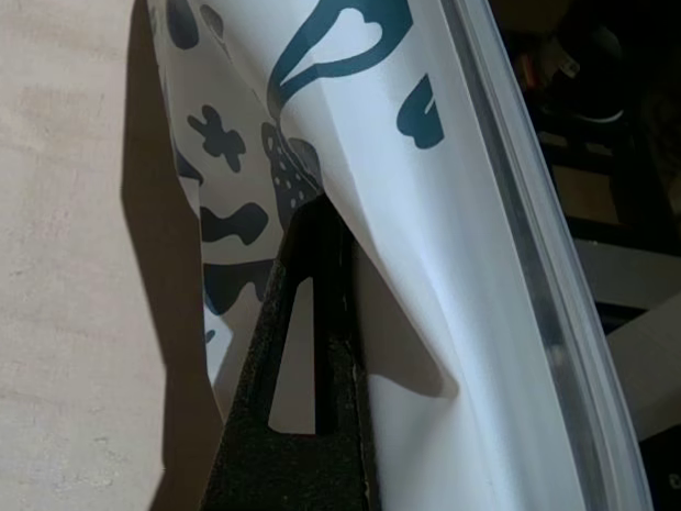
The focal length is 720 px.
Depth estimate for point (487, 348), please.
8.2 cm
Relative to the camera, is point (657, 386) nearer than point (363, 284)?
no
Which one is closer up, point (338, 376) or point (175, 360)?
point (338, 376)
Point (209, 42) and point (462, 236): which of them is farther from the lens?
point (209, 42)
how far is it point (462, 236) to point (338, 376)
2.4 cm
